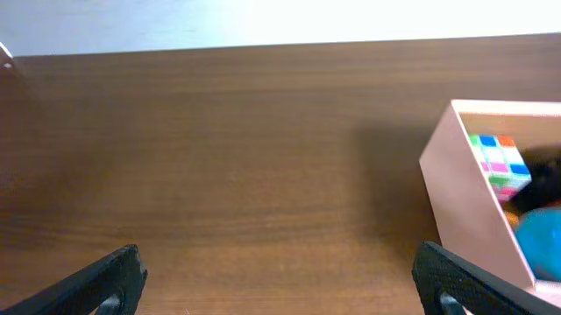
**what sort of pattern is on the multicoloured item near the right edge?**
a grid of coloured squares

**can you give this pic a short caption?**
a box of colourful items on a wooden table

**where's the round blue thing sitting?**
in the box on the right

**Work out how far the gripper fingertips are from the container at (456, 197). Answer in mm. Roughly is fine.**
Approximately 257 millimetres.

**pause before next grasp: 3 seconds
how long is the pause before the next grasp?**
the pause is 3 seconds.

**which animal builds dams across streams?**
a beaver

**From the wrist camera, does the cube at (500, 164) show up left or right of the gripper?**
Right.

